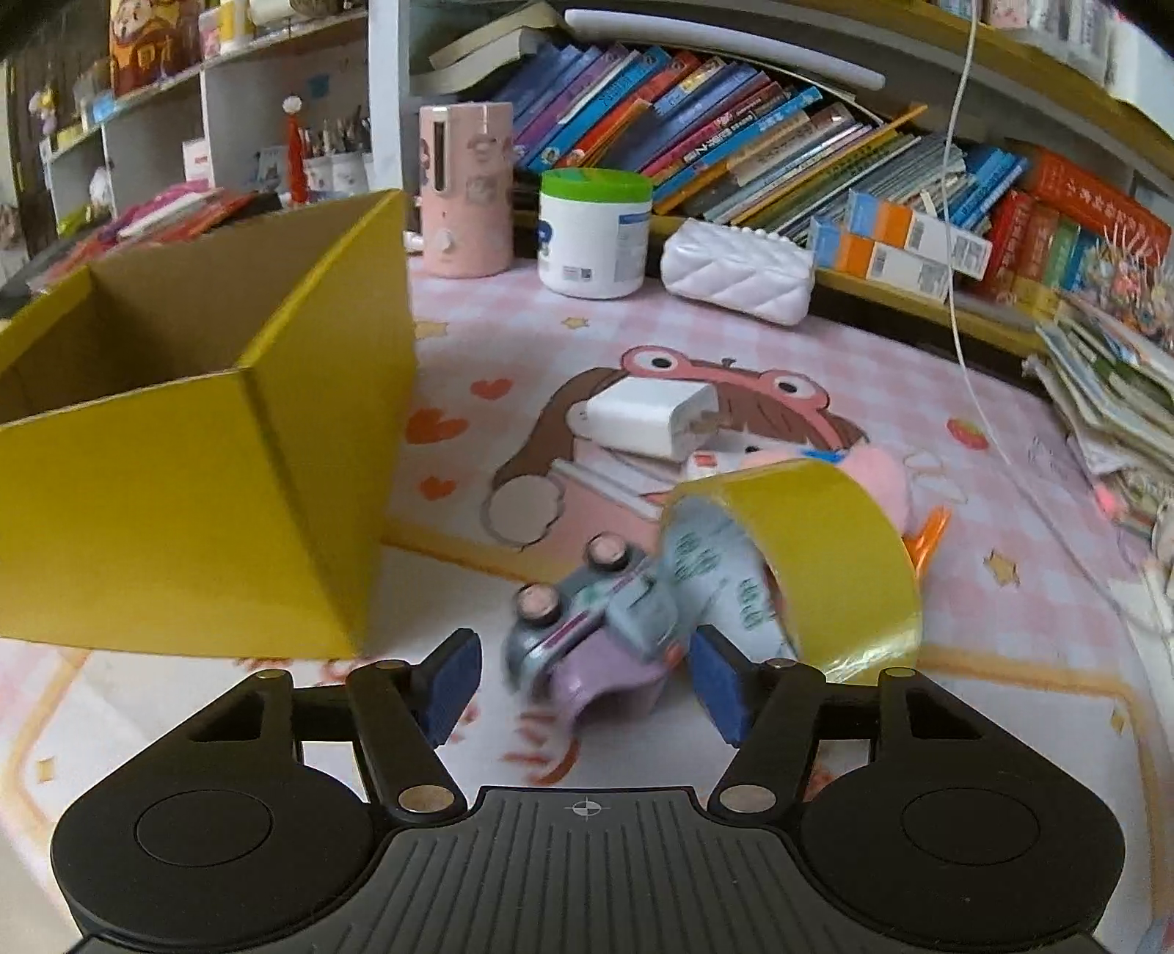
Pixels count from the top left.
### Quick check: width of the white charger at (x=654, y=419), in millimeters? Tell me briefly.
The white charger at (x=654, y=419) is approximately 56 mm in width.

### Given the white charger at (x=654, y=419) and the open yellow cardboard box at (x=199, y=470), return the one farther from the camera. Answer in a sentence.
Given the white charger at (x=654, y=419) and the open yellow cardboard box at (x=199, y=470), the farther one from the lens is the white charger.

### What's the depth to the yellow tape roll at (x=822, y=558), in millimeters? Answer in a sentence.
Seen from the camera, the yellow tape roll at (x=822, y=558) lies at a depth of 129 mm.

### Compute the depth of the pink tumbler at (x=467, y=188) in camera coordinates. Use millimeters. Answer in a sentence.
Seen from the camera, the pink tumbler at (x=467, y=188) lies at a depth of 398 mm.

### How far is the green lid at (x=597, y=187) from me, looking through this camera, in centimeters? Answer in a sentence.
The estimated depth of the green lid at (x=597, y=187) from the camera is 36.4 cm.

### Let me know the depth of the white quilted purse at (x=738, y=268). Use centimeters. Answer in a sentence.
The distance from the camera to the white quilted purse at (x=738, y=268) is 38.9 cm.

